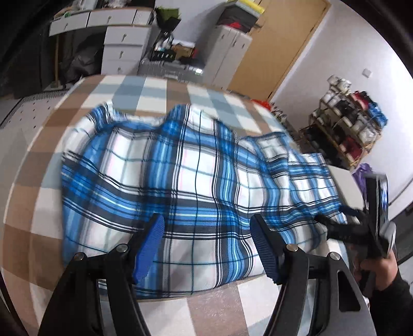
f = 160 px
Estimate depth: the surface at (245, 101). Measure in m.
0.531

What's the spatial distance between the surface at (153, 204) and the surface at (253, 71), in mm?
1919

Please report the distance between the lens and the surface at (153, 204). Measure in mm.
146

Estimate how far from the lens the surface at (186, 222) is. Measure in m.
0.146

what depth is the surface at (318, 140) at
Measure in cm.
110.2

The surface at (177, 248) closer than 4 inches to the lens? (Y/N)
N

